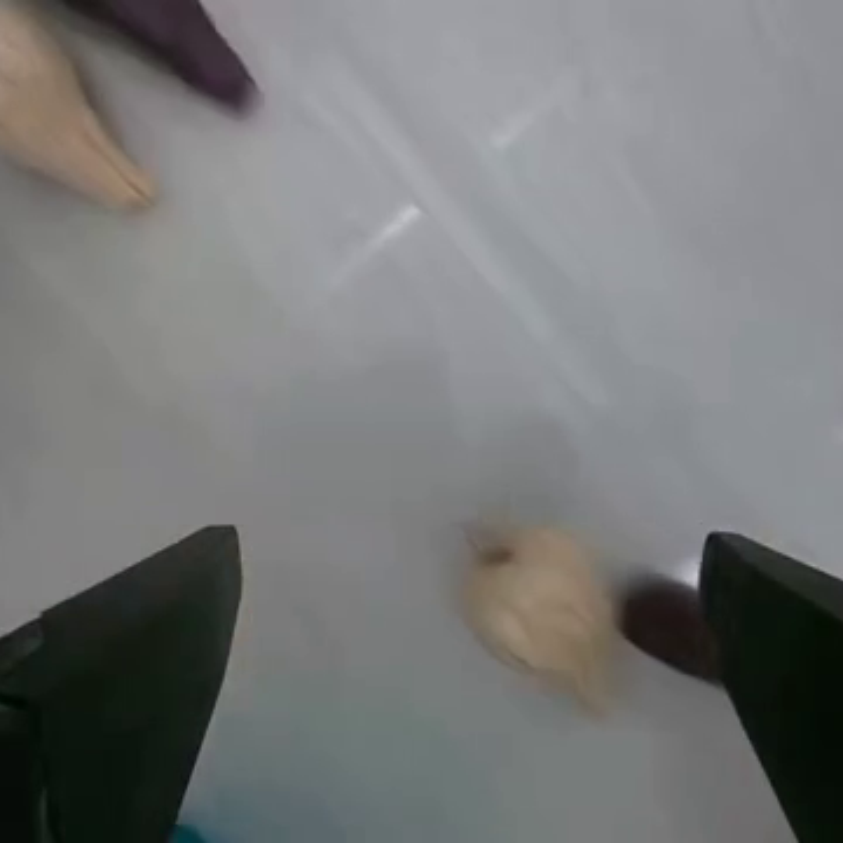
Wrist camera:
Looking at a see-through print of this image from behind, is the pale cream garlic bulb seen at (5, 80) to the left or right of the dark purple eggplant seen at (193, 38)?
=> right
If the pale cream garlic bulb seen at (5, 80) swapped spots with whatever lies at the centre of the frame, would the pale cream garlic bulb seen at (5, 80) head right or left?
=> right
